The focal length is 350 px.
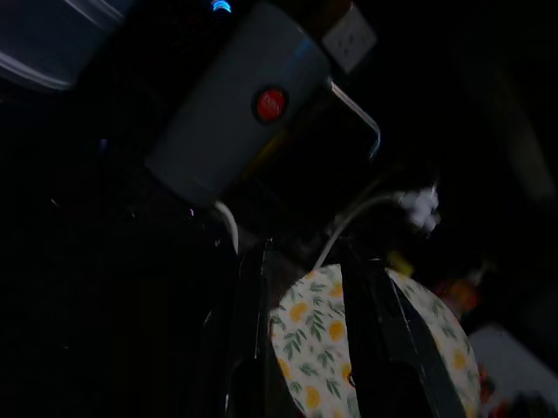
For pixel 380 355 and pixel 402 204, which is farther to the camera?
pixel 402 204

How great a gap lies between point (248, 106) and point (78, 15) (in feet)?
0.604

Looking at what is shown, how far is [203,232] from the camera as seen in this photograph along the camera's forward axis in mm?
402

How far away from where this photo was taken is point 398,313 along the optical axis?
74mm

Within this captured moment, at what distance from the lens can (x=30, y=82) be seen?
12.64 inches

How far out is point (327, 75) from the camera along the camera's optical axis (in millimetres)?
409

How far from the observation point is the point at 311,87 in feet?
1.332

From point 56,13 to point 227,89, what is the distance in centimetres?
17.0

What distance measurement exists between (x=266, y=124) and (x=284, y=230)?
0.310 m

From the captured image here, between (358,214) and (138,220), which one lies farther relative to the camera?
(358,214)

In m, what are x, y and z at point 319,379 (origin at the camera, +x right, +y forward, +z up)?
(0.031, 0.281, -0.138)

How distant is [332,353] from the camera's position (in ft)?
0.972

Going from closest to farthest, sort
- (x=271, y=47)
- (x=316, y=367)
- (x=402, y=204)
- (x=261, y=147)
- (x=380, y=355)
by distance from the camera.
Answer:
(x=380, y=355), (x=316, y=367), (x=271, y=47), (x=261, y=147), (x=402, y=204)

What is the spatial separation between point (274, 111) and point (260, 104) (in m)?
0.020

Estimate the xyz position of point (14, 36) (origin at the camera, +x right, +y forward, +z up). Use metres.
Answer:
(-0.239, 0.305, 0.157)

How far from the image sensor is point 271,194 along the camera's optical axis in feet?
2.137

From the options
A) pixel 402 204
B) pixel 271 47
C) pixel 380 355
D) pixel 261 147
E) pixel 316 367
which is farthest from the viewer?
pixel 402 204

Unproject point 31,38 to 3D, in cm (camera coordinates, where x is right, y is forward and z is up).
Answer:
(-23.0, 31.4, 15.9)

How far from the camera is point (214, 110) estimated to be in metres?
0.391

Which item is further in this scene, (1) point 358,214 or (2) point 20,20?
(1) point 358,214

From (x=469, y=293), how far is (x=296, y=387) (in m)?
0.639

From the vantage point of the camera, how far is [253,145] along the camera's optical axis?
1.383ft

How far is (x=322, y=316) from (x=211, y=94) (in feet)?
0.875
